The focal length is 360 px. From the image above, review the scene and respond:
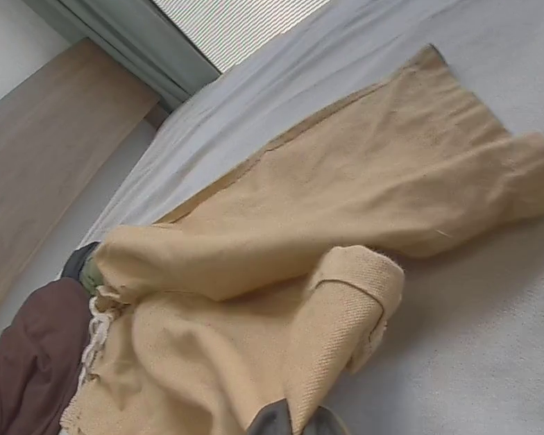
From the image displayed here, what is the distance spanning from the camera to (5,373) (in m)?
0.426

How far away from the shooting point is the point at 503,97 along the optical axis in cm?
20.0

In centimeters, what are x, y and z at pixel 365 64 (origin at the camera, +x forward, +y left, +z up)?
(39.3, -10.8, 18.0)

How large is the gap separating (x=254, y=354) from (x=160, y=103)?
1.394 m

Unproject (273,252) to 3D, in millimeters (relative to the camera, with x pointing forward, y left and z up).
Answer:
(184, 0, -18)

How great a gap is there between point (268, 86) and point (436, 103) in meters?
0.454

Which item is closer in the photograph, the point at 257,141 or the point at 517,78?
the point at 517,78

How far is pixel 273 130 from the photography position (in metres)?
0.453

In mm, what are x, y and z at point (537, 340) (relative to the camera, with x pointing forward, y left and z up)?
(112, -100, -47)

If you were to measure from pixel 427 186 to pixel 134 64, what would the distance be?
137.3 cm

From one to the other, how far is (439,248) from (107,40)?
1.407 metres

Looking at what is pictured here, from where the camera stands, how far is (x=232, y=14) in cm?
117.8

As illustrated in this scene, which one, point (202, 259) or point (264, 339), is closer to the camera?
point (264, 339)

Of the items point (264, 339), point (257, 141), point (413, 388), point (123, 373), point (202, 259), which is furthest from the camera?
point (257, 141)

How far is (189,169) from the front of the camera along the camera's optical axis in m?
0.610

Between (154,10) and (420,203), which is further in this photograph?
(154,10)

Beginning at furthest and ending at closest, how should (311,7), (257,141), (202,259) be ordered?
1. (311,7)
2. (257,141)
3. (202,259)

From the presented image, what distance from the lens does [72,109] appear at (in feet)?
3.657

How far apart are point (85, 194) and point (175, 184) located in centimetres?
62.3

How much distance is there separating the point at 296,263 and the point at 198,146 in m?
0.553

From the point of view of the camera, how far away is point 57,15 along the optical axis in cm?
115.1

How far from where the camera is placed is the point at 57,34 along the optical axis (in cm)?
120.4

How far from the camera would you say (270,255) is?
0.185m
